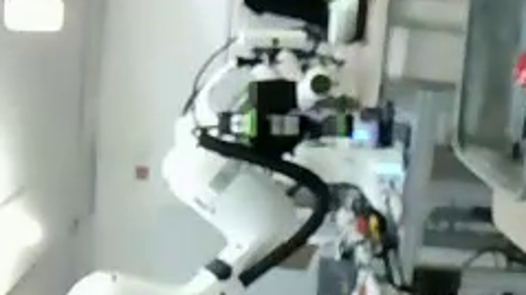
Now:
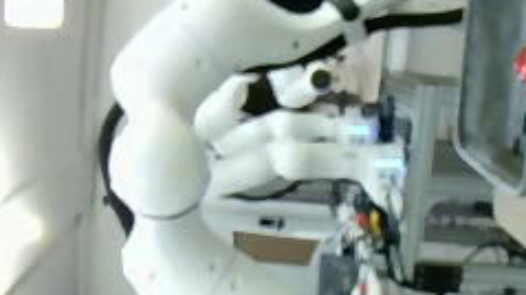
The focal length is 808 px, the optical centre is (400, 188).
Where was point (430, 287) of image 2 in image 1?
[428, 292]
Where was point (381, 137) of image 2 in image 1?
[380, 142]
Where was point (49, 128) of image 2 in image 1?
[48, 132]
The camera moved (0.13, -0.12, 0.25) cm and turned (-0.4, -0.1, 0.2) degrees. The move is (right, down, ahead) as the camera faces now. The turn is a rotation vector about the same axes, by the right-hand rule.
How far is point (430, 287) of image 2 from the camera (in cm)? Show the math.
Match in image 1: (428, 292)
Lens distortion: small
With the camera's turn undone = (428, 292) rotated by (0.4, 0.1, -0.2) degrees = (430, 286)
Disparity in y = 286 - 287 = -1 px, too small to triangulate
Depth ≈ 257.1 cm
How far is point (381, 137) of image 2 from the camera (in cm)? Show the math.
Match in image 1: (380, 142)
Lens distortion: small
With the camera's turn undone = (380, 142) rotated by (0.4, 0.1, -0.2) degrees = (381, 136)
Disparity in y = 136 - 137 = -1 px, too small to triangulate
Depth ≈ 249.5 cm
